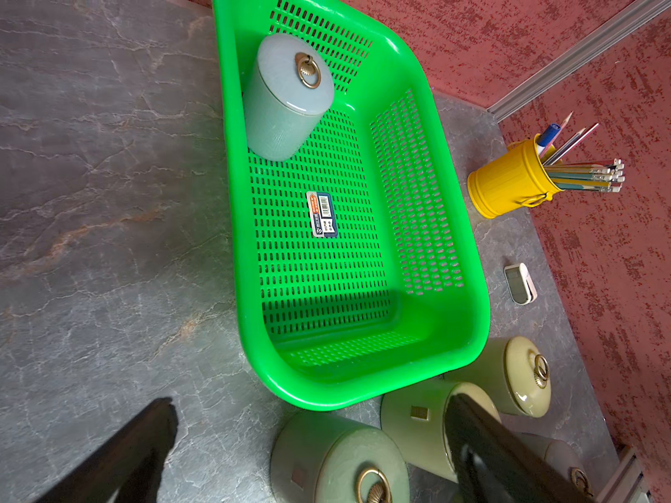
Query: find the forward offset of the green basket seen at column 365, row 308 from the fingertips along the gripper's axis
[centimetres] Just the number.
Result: 21
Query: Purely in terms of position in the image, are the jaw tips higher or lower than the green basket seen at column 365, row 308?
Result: lower
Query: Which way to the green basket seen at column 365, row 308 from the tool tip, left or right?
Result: right
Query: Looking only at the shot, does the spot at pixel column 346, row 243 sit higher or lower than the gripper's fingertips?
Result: higher
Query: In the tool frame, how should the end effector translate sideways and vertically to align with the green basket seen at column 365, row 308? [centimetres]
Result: right 7, then down 12
